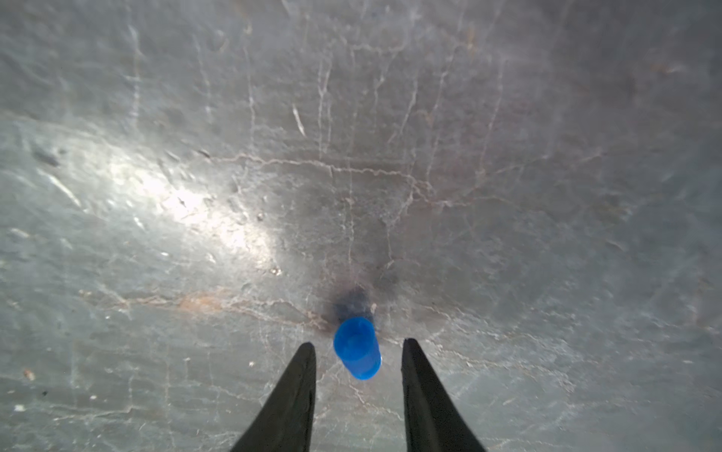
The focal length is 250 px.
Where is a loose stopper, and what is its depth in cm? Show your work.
Location: (357, 354)
Edge pixels: (336, 354), (378, 343)
Size in pixels = sqrt((378 - 336)^2 + (354 - 343)^2) = 43 px
Physical size: about 1.7 cm
Depth = focal length * physical size / size in pixels = 250 * 1.7 / 43 = 9.9 cm
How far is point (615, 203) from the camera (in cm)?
9.3
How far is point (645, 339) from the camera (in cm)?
12.9
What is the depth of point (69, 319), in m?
0.093
